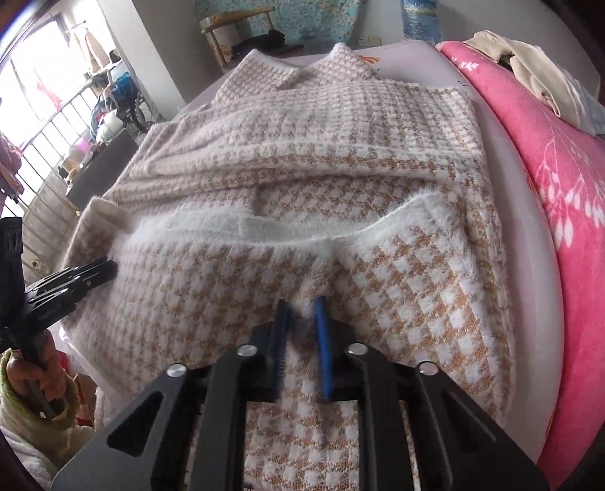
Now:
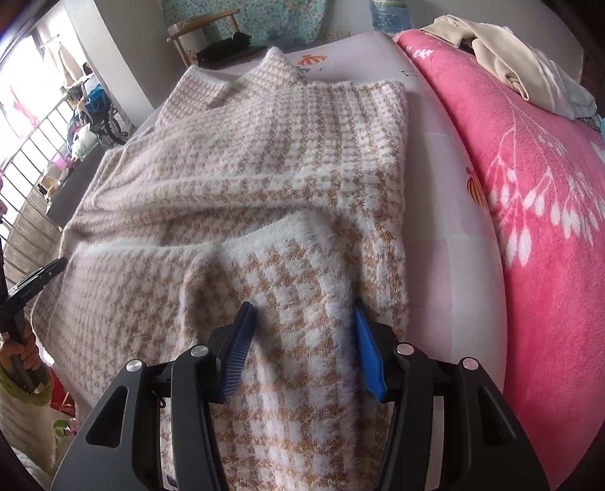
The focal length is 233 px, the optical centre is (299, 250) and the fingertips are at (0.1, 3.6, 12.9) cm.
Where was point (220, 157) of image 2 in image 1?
[324, 129]
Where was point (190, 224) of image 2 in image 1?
[286, 191]
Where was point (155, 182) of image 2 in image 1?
[245, 145]
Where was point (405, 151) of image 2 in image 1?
[483, 148]
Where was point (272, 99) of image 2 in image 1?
[359, 88]
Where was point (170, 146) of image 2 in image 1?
[255, 115]
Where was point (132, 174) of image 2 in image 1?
[202, 140]
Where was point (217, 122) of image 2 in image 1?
[300, 101]
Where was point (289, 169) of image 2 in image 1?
[397, 148]
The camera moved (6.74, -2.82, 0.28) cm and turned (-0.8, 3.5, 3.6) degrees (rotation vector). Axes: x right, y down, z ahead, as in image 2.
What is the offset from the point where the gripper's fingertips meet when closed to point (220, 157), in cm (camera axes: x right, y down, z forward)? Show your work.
In image 1: (324, 129)
Lens distortion: too large to triangulate
Depth by eye: about 17.0 cm
Right of the camera: about -6.4 cm
Down from the camera: about -7.5 cm
From the fingertips = (right, down, depth) - fingertips = (-6.4, -7.5, 17.0) - (0.1, 3.6, 12.9) = (-6.5, -11.1, 4.1) cm
Between the fingers? no
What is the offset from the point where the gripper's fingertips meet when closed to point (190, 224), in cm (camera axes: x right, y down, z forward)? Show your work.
In image 1: (286, 191)
Lens distortion: too large to triangulate
Depth by eye: about 16.2 cm
Right of the camera: about -8.3 cm
Down from the camera: about -2.0 cm
From the fingertips = (right, down, depth) - fingertips = (-8.3, -2.0, 16.2) - (0.1, 3.6, 12.9) = (-8.4, -5.6, 3.3) cm
Between the fingers? no
